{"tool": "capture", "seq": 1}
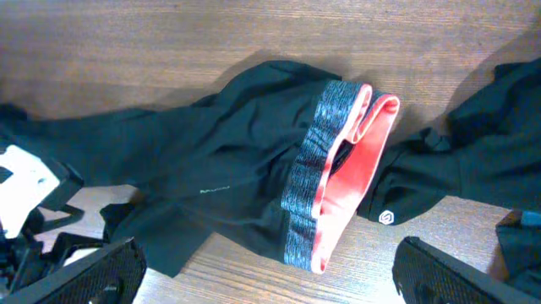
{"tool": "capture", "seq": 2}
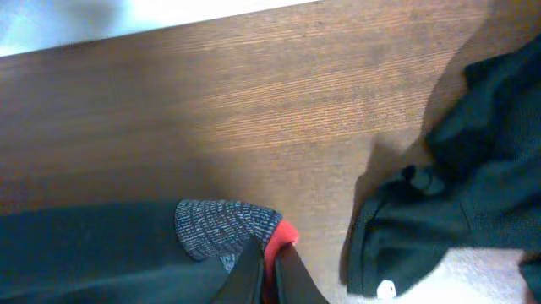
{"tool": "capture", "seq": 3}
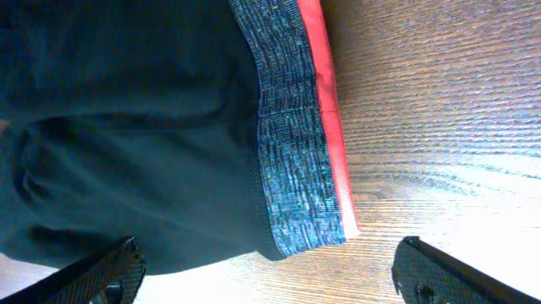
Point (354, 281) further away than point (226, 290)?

No

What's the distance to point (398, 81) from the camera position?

The camera is 14.2 centimetres from point (398, 81).

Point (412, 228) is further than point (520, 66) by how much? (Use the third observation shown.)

It's 3.6 centimetres farther away.

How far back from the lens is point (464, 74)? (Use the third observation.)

The depth is 13.0 centimetres.

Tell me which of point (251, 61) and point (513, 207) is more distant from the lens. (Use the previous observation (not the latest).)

That's point (251, 61).

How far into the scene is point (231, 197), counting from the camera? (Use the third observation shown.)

Roughly 17.1 centimetres.

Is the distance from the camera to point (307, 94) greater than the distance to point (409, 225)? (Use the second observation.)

Yes

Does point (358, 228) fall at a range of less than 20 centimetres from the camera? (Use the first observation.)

No

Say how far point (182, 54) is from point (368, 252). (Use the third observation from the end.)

About 38.8 centimetres apart.

